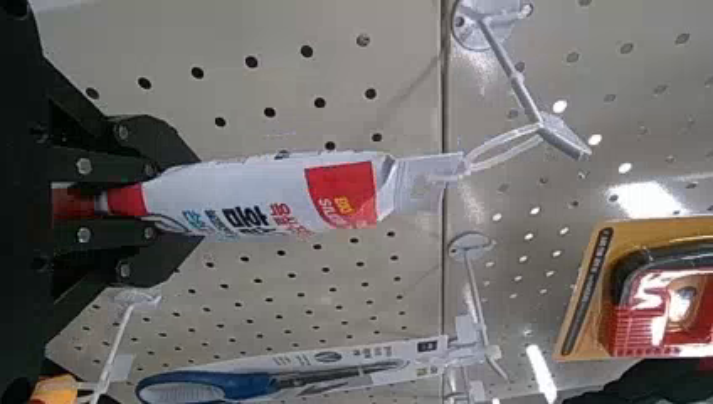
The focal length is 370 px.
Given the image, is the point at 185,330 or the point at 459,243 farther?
the point at 185,330

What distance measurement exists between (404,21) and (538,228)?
7.75 inches

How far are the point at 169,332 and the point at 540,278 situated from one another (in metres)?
0.35

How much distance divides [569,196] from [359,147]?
16.3cm

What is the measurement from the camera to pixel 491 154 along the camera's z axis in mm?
237

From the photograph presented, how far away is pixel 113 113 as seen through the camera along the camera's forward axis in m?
0.20

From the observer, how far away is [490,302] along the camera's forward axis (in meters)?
0.36

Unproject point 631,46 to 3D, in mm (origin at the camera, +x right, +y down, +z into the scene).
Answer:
(148, -87, 196)

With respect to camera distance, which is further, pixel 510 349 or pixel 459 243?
pixel 510 349

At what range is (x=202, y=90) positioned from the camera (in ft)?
0.64

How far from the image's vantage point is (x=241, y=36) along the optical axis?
178 mm

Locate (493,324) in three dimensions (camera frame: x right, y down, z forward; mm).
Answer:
(144, 126, 389)

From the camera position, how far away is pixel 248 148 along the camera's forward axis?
22.0 cm

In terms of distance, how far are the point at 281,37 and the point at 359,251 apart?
16.8 cm

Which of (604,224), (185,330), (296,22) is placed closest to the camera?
(296,22)

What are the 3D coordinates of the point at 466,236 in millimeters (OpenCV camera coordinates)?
(84, 24, 286)

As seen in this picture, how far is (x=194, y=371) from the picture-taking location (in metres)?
0.23

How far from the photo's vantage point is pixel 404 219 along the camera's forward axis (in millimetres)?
272

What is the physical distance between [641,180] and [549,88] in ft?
0.40

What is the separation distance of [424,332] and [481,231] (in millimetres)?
156

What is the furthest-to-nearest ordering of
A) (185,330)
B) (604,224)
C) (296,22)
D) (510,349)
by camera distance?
(510,349)
(185,330)
(604,224)
(296,22)

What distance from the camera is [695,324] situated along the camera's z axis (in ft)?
0.79

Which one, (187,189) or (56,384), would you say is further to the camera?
(56,384)
